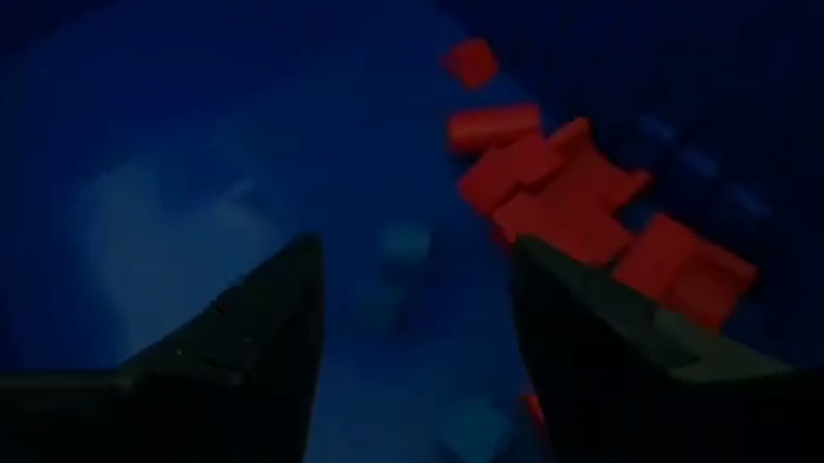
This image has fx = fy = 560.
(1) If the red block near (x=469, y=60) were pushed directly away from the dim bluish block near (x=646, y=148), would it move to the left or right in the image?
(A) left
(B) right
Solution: A
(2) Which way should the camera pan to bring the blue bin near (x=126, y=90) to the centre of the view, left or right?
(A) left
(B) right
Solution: A
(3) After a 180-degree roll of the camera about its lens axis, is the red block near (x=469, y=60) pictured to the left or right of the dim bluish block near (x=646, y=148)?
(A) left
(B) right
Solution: B
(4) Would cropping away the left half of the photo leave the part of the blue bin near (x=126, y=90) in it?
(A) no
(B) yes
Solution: A
